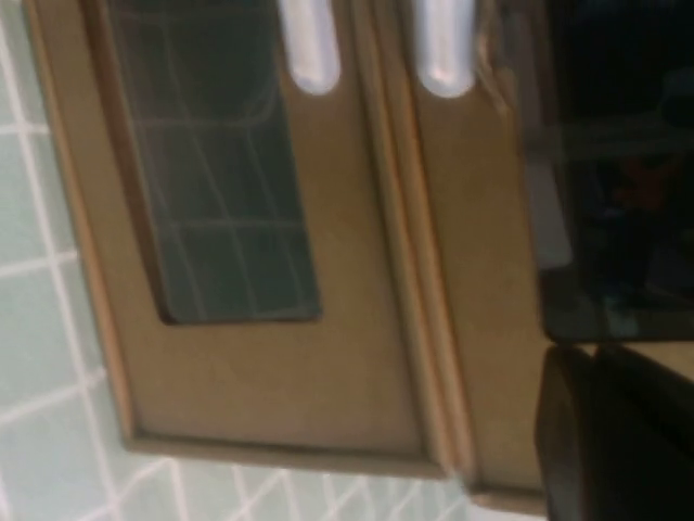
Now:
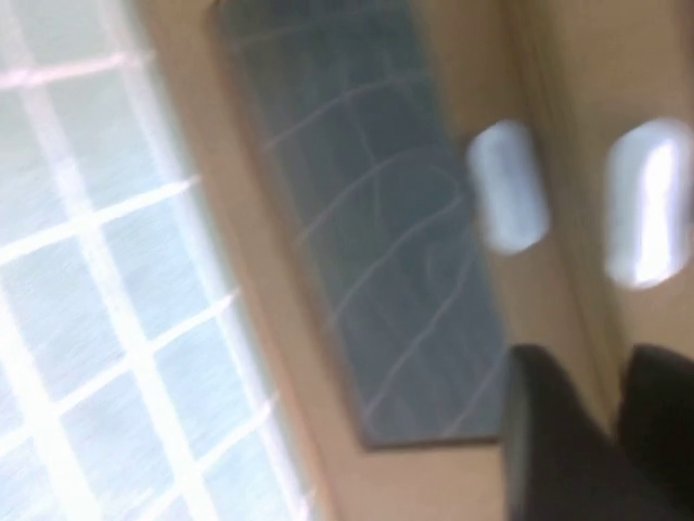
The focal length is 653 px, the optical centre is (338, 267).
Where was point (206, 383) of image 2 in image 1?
out of view
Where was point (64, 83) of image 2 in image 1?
out of view
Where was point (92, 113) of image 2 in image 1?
out of view
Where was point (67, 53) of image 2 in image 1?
out of view
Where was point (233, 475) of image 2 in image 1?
out of view
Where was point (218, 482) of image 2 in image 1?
out of view
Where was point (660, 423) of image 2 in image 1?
on the gripper
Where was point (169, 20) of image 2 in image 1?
out of view
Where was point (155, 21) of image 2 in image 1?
out of view
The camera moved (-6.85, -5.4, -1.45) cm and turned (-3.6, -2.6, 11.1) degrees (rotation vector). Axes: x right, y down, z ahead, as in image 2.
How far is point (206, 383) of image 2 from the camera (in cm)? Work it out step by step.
In image 1: out of view, so can't triangulate
Depth by eye ≈ 25.6 cm
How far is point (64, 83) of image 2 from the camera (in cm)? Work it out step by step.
In image 1: out of view, so can't triangulate
Depth by eye ≈ 22.7 cm
